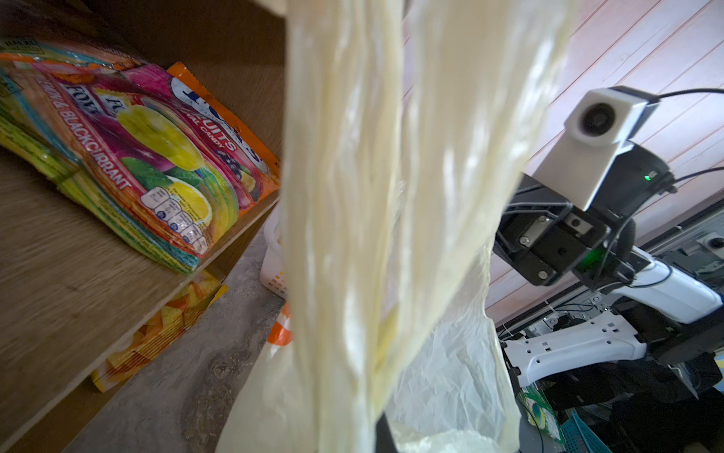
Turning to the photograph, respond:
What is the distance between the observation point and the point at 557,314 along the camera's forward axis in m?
0.75

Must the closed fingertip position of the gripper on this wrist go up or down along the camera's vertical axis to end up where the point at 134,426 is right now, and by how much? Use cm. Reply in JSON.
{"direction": "down", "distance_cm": 10.7}

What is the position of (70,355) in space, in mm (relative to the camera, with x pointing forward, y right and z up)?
(103, -116, -46)

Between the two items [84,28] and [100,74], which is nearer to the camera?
[100,74]

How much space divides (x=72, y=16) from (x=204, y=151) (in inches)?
5.74

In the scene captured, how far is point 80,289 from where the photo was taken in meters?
0.12

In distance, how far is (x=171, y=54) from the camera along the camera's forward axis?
234mm

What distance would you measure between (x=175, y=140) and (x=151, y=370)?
8.68 inches

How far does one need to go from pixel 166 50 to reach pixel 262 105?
0.10 metres

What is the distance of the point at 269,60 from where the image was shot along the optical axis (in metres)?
0.23

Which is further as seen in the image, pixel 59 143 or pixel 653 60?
pixel 653 60

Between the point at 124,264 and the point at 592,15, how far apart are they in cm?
81.5

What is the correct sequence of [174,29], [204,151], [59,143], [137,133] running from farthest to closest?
[174,29] > [204,151] > [137,133] > [59,143]

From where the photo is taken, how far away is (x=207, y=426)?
253 mm

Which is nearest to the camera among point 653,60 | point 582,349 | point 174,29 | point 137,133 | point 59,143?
point 59,143

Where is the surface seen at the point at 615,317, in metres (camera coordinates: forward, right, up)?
(0.425, 0.440, -0.132)

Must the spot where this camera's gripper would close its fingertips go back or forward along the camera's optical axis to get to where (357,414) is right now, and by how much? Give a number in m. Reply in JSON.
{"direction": "back", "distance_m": 0.024}

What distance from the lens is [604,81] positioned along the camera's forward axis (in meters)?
0.54

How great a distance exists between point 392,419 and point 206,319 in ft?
0.98

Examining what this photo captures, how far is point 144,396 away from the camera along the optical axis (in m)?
0.24

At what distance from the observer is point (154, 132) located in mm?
158

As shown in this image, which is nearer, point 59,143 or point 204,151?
point 59,143

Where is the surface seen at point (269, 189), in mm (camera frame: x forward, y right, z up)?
(238, -80, 39)

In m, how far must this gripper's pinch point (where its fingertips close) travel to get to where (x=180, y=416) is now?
0.25

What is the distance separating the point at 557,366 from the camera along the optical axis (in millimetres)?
434

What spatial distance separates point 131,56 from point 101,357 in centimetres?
20.7

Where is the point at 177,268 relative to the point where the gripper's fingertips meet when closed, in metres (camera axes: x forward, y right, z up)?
(0.050, -0.100, 0.032)
